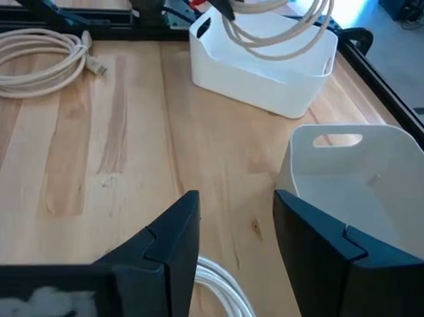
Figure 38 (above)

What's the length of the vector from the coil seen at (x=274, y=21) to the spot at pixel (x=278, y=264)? 36.4 cm
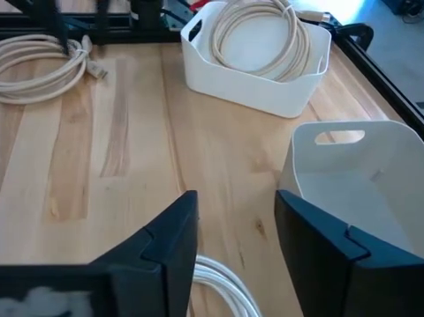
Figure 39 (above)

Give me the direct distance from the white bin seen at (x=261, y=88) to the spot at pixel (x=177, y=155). 14.5 cm
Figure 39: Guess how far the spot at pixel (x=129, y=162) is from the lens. 33.8 cm
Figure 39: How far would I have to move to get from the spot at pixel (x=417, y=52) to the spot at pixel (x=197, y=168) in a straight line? 286.0 cm
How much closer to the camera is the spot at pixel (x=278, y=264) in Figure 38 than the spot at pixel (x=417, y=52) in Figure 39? 211.8 cm
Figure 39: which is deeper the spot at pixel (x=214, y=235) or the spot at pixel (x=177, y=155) the spot at pixel (x=177, y=155)
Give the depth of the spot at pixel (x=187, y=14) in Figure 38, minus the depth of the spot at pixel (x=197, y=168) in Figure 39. 16.7 cm
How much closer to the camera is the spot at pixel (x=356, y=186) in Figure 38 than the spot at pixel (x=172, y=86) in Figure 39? 8.5 cm
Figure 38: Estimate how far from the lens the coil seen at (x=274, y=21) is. 44.9 cm
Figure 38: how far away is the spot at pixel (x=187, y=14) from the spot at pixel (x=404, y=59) 258.3 cm
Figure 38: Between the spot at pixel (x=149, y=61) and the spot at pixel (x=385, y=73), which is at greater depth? the spot at pixel (x=385, y=73)
